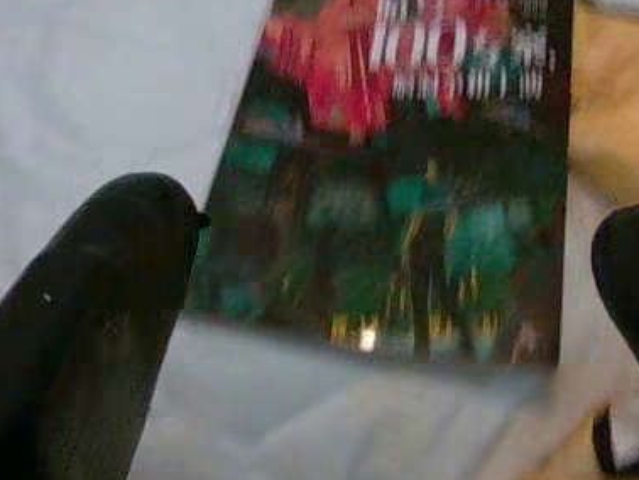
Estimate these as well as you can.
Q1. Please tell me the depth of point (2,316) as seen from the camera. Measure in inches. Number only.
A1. 2.6

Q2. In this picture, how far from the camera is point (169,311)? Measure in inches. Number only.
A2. 3.7

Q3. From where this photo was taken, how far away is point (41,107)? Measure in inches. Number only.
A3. 12.6

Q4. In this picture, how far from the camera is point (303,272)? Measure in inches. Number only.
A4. 10.6

